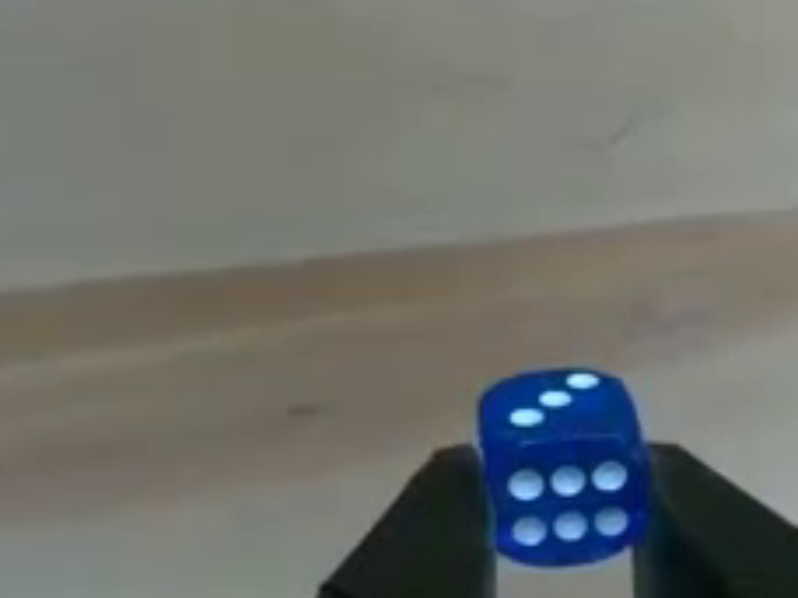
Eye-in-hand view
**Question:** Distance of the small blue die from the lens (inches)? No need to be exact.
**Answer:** 4

